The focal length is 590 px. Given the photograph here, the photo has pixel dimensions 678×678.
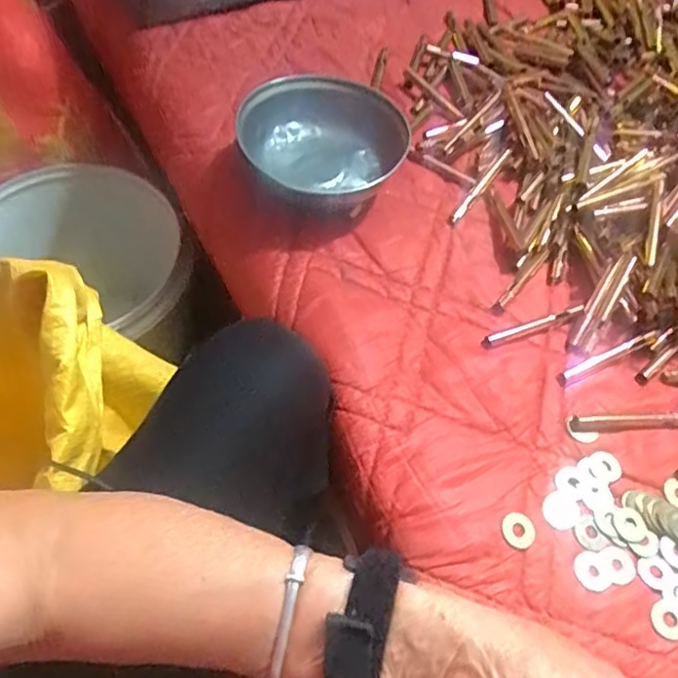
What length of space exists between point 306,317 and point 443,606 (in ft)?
0.773

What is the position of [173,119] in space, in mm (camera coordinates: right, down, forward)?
(-160, -213, 571)

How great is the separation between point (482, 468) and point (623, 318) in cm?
17.5

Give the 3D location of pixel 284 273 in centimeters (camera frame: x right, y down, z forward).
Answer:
(-4.3, -5.3, 47.2)

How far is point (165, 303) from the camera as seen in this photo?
0.677 m

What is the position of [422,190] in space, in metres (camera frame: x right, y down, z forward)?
(0.073, -0.131, 0.519)

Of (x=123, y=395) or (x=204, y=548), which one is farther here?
(x=123, y=395)

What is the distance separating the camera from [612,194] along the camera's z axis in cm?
49.4

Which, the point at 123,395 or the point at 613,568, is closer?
the point at 613,568

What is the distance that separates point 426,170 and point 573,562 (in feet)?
1.117

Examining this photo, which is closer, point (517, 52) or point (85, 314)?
point (85, 314)

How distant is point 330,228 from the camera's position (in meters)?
0.486

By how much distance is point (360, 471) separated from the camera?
39.5 centimetres

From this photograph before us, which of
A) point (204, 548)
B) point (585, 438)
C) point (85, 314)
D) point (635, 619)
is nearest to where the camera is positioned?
point (204, 548)

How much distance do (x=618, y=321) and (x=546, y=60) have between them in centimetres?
34.9

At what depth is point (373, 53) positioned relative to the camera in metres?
0.645

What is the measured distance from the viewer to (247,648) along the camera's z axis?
0.893ft

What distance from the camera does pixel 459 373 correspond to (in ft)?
1.432

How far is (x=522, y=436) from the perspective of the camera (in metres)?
0.415

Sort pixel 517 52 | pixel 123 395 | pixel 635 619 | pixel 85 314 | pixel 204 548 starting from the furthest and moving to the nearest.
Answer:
pixel 517 52
pixel 123 395
pixel 85 314
pixel 635 619
pixel 204 548

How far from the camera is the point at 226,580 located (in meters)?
0.277

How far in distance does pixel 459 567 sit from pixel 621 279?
263mm

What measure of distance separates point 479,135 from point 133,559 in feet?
1.506
